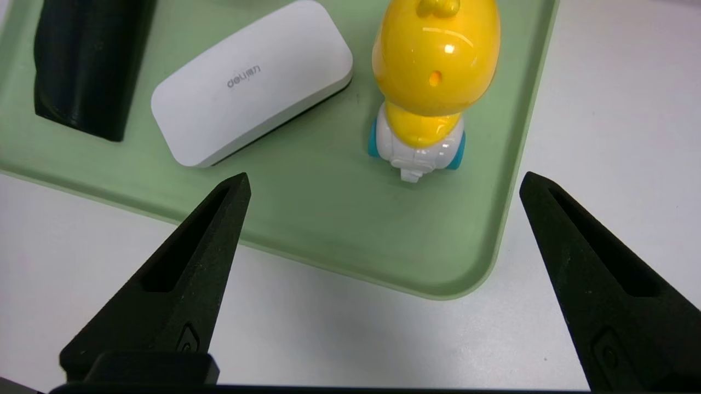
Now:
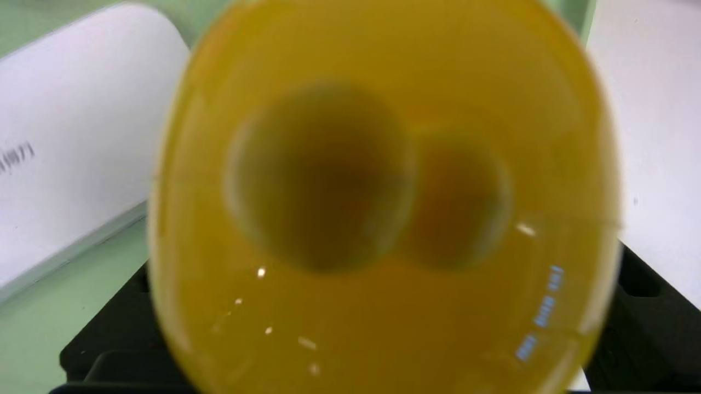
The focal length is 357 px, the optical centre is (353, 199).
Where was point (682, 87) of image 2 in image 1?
[628, 43]
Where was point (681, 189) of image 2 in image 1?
[627, 105]
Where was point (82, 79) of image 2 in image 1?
[282, 35]
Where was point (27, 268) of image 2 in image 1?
[252, 128]
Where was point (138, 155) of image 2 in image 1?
[308, 72]
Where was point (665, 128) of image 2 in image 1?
[617, 68]
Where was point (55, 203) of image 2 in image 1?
[267, 95]
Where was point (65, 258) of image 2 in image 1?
[265, 128]
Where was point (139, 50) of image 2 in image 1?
[310, 20]
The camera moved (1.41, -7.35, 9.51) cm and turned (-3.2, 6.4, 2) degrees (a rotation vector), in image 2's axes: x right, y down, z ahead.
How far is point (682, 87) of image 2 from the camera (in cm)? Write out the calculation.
In image 1: (628, 43)
Lens distortion: small
Corrected for the turn = (628, 43) rotated by (3.2, -6.4, -2) degrees = (570, 23)
Shift in x = 570 − 682 = -112 px
Pixels from centre = 570 − 353 = 217 px
Depth = (focal length × move right − pixels from centre × move ahead) / shift = (357 × 1.41 − 217 × 9.51) / (-112) = (503.37 − 2063.67) / (-112) = -1560.3 / (-112) = 13.9 cm
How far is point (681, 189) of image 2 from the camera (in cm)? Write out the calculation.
In image 1: (627, 105)
Lens distortion: small
Corrected for the turn = (627, 105) rotated by (3.2, -6.4, -2) degrees = (569, 83)
Shift in x = 569 − 681 = -112 px
Pixels from centre = 569 − 353 = 216 px
Depth = (focal length × move right − pixels from centre × move ahead) / shift = (357 × 1.41 − 216 × 9.51) / (-112) = (503.37 − 2054.16) / (-112) = -1550.79 / (-112) = 13.8 cm
